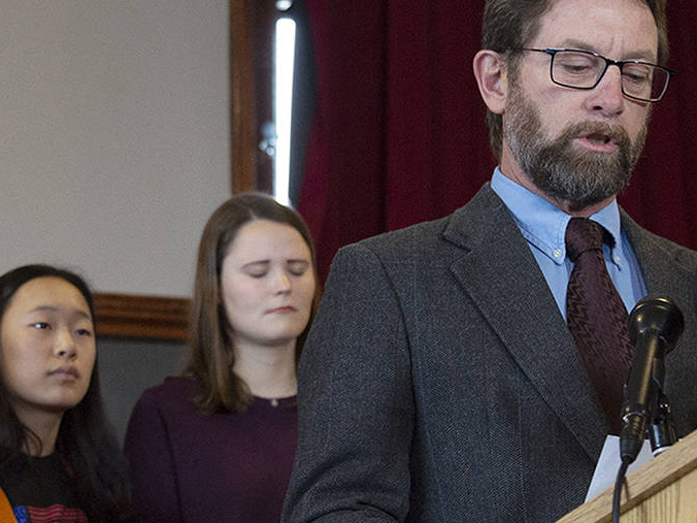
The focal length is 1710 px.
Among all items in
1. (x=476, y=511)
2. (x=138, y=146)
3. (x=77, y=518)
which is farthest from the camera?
(x=138, y=146)

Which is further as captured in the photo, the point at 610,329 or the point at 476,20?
the point at 476,20

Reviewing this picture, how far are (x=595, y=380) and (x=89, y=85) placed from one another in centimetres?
246

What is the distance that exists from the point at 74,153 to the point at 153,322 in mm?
441

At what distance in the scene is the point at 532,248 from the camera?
6.20 feet

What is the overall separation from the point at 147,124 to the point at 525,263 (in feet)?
7.62

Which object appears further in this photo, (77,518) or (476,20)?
(476,20)

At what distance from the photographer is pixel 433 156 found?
13.3 ft

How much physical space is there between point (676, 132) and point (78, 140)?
1499 mm

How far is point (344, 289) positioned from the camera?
1837 mm

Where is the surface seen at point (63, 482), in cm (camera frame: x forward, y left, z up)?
(300, 51, -39)

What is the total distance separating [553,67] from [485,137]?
2205 millimetres

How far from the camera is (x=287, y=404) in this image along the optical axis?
3157mm

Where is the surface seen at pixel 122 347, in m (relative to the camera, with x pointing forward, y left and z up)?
(3.88, 0.52, -0.20)

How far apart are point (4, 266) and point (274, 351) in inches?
36.4

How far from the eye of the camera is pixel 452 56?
413 cm

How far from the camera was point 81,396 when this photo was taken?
307cm

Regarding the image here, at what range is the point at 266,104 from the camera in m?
4.10

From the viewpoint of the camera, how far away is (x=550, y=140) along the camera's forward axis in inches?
73.5

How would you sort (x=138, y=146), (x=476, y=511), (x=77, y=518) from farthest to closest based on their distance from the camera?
1. (x=138, y=146)
2. (x=77, y=518)
3. (x=476, y=511)

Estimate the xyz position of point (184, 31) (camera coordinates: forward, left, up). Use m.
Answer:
(4.11, 0.40, 0.56)

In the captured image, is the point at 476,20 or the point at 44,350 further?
the point at 476,20

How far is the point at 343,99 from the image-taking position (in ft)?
13.1
